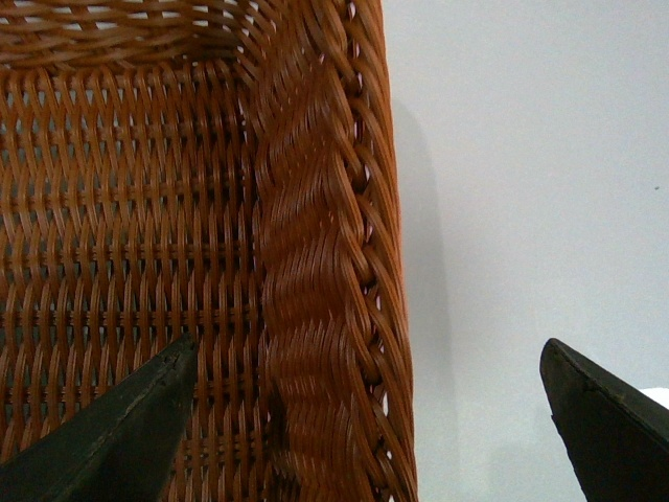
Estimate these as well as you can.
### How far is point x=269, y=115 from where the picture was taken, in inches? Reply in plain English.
Point x=269, y=115 sits 5.8 inches from the camera.

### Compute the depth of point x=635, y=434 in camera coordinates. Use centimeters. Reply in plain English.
The range from the camera to point x=635, y=434 is 7.2 centimeters.

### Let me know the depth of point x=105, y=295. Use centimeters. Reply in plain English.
Point x=105, y=295 lies at roughly 14.8 centimeters from the camera.

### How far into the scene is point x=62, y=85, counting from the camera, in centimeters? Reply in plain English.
The distance from the camera to point x=62, y=85 is 15.8 centimeters.

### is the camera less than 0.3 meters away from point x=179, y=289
yes

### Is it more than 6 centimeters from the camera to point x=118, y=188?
yes

